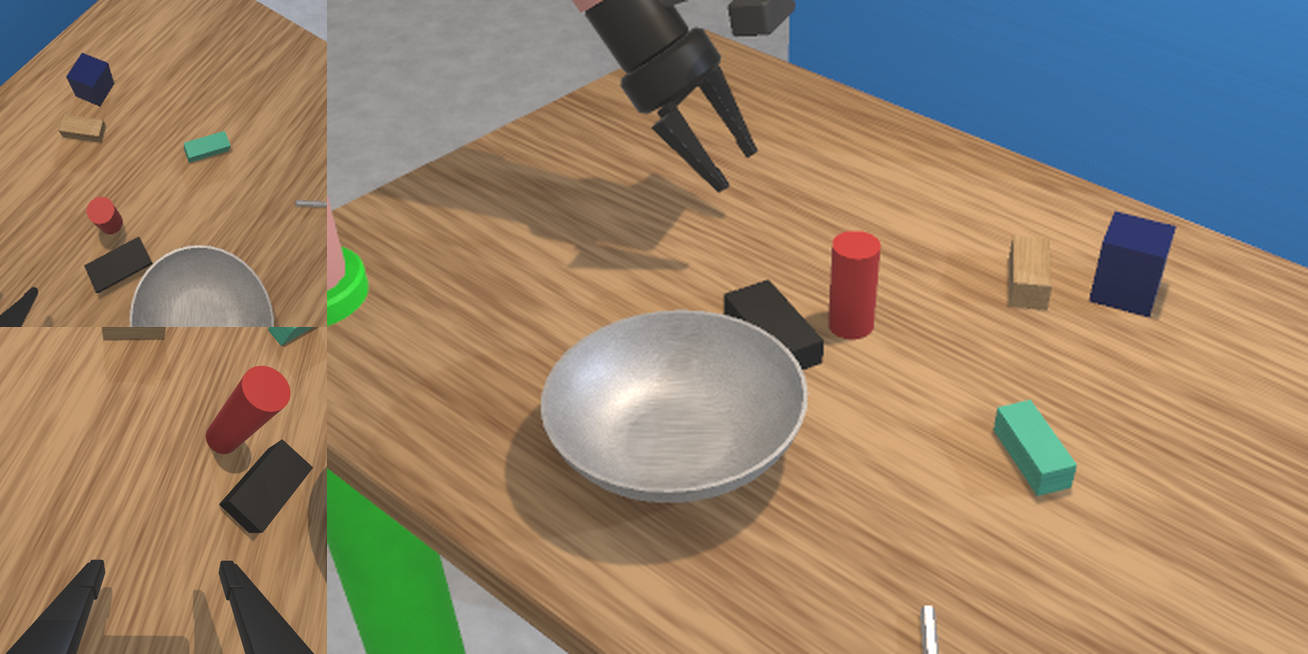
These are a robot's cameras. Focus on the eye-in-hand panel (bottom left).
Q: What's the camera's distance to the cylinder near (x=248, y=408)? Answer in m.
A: 0.143 metres
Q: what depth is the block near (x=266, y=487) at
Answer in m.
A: 0.186 metres
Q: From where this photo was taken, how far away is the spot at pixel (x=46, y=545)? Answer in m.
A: 0.175 metres
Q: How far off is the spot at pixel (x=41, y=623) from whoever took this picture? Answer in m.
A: 0.081 metres
